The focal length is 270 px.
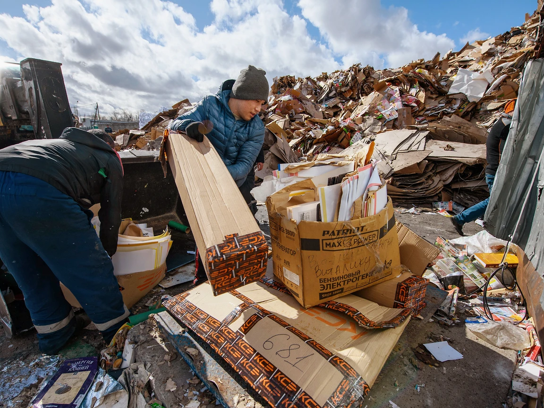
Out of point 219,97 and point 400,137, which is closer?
point 219,97

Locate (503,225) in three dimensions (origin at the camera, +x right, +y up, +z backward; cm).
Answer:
(194, -18, -236)

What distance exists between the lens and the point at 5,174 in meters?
1.35

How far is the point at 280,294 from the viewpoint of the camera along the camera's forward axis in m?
1.58

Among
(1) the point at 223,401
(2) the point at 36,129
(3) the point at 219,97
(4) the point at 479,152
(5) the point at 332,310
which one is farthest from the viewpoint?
(4) the point at 479,152

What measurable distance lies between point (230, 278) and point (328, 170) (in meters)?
0.84

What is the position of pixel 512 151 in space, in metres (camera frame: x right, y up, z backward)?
(1.96, 0.43, -2.29)

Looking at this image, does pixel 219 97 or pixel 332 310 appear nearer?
pixel 332 310

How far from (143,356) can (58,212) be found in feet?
3.11

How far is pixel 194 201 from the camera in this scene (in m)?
1.31

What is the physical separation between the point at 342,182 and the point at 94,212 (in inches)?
92.5

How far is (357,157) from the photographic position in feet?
5.42

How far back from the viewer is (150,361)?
1.45 metres

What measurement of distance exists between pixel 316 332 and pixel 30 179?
1.70 m

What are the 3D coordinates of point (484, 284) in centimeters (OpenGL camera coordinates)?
(172, -66, -227)

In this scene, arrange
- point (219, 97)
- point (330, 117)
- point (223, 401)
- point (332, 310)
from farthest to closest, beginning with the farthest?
point (330, 117), point (219, 97), point (332, 310), point (223, 401)

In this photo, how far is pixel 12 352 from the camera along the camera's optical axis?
5.51 ft

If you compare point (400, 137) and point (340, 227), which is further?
point (400, 137)

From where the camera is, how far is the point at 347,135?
21.7ft

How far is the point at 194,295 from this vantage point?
5.36 ft

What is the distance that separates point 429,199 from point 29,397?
5516 millimetres

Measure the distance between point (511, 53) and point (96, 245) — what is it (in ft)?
34.8

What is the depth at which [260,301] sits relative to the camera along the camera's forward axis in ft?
4.96
